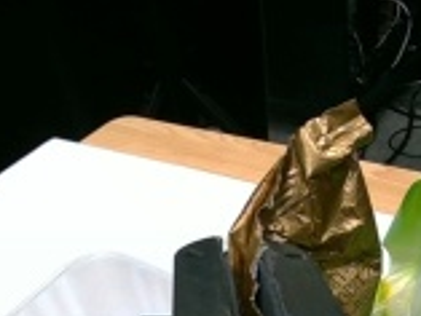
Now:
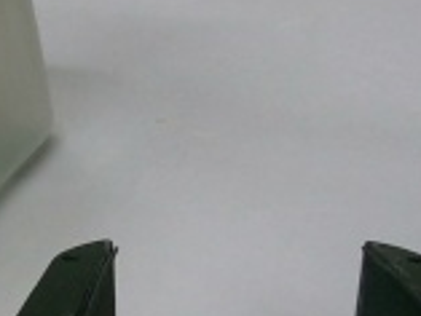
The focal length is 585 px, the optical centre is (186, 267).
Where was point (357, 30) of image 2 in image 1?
out of view
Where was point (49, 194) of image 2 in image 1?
out of view
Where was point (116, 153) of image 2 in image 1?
out of view
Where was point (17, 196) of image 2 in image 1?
out of view
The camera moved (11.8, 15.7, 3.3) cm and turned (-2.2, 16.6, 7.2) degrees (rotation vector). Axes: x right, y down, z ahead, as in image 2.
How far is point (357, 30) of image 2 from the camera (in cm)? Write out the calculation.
In image 1: out of view, so can't triangulate
Estimated depth ≈ 26.2 cm
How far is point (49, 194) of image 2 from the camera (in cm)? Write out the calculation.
In image 1: out of view, so can't triangulate
Estimated depth ≈ 20.2 cm
